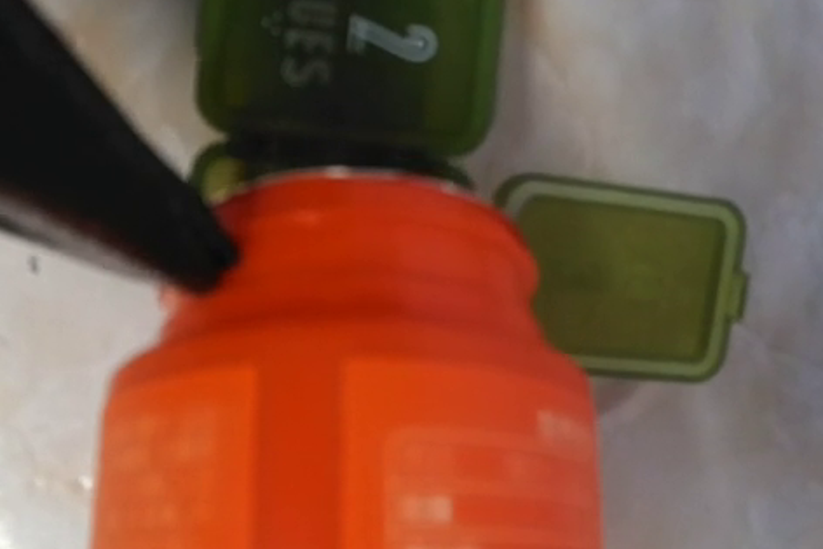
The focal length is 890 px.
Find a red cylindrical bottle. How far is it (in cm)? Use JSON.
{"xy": [349, 480], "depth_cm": 6.6}
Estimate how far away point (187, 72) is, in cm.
13.6
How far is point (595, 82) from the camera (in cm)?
14.4
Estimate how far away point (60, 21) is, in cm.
13.3
